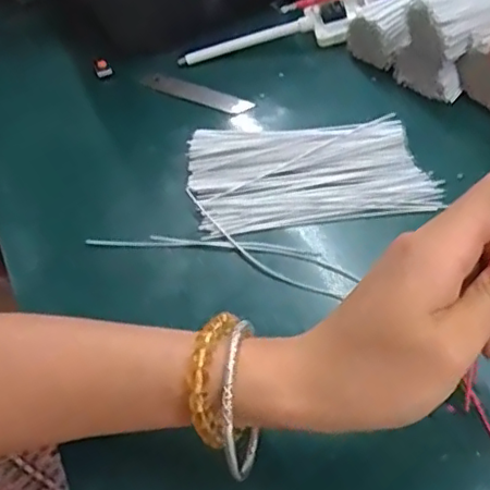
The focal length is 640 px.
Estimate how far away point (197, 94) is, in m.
0.488
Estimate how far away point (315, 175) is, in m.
0.408
